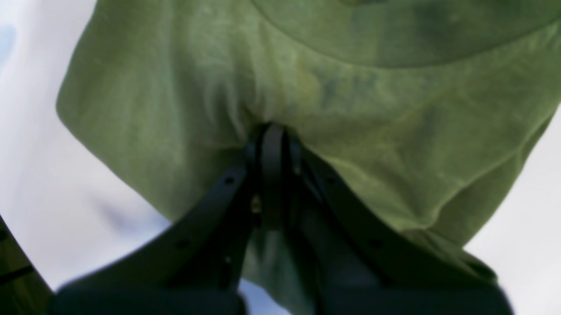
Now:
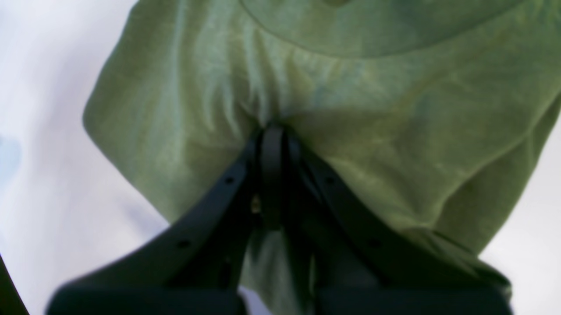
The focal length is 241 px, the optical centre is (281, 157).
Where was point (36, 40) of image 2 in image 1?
out of view
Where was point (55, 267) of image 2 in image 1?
[35, 141]
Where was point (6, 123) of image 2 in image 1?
out of view
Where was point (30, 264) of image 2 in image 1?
[5, 141]
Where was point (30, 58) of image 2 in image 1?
out of view
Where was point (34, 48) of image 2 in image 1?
out of view
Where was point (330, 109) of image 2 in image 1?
moved
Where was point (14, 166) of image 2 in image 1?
out of view
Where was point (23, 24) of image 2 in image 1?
out of view
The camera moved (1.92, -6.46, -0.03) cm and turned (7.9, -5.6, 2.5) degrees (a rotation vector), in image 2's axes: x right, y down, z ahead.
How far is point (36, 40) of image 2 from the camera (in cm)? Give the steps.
In image 1: out of view, so can't triangulate
Depth ≈ 19.4 cm
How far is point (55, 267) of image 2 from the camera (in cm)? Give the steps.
In image 1: (35, 141)
Lens distortion: small
Corrected for the turn = (35, 141) rotated by (-7.9, 5.6, -2.5) degrees = (78, 184)
Parallax in y = 184 - 267 = -83 px
Pixels from centre = 184 - 157 = 27 px
Depth = (focal length * move down - pixels from centre * move ahead) / parallax = (241 * (-6.46) - 27 * (-0.03)) / (-83) = (-1556.86 - (-0.81)) / (-83) = -1556.05 / (-83) = 18.7 cm
